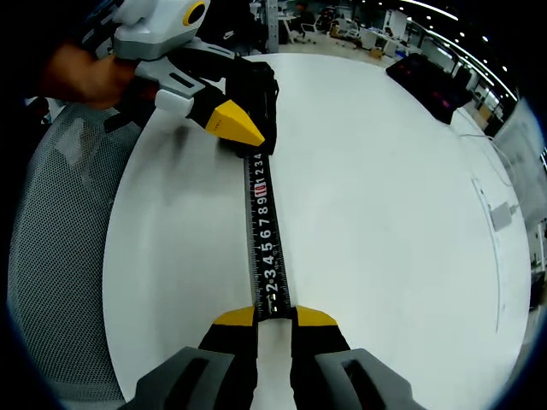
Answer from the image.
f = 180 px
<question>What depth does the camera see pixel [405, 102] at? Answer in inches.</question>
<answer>Approximately 9.6 inches.</answer>
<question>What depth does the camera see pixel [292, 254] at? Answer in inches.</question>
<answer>Approximately 5.5 inches.</answer>
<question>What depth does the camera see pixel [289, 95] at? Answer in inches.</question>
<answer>Approximately 8.8 inches.</answer>
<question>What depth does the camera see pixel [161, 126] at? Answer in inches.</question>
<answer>Approximately 8.6 inches.</answer>
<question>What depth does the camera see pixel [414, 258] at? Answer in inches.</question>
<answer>Approximately 5.3 inches.</answer>
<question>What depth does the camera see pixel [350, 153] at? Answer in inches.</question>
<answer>Approximately 7.1 inches.</answer>
